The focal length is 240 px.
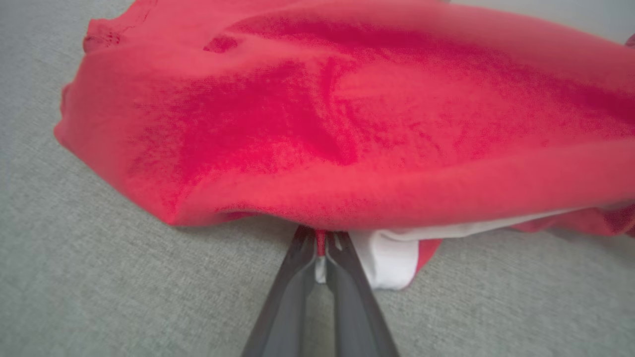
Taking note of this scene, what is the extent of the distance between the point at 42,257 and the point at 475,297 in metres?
0.168

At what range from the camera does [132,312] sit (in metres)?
0.086

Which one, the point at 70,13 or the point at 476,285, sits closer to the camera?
the point at 476,285

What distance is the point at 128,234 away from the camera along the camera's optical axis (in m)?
0.098

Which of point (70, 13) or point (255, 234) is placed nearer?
point (255, 234)

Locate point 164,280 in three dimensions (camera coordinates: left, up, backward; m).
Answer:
(0.057, -0.031, -0.091)

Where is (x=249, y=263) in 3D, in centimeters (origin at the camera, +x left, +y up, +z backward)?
(2.5, -2.4, -9.2)

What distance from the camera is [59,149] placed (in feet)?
0.377

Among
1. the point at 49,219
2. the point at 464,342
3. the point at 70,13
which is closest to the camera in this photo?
the point at 464,342

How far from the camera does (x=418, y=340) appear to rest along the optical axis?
0.081 metres

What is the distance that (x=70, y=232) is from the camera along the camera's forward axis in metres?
0.098

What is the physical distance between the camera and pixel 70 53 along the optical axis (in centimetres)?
14.7

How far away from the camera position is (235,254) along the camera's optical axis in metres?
0.094

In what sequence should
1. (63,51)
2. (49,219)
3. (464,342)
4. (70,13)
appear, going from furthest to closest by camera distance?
(70,13)
(63,51)
(49,219)
(464,342)

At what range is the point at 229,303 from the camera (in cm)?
8.7

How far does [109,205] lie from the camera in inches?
4.05

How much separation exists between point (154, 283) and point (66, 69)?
0.492ft

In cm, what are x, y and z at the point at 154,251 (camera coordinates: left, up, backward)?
(6.3, -2.1, -9.5)

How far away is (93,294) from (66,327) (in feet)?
0.044

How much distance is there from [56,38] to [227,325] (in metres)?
0.223
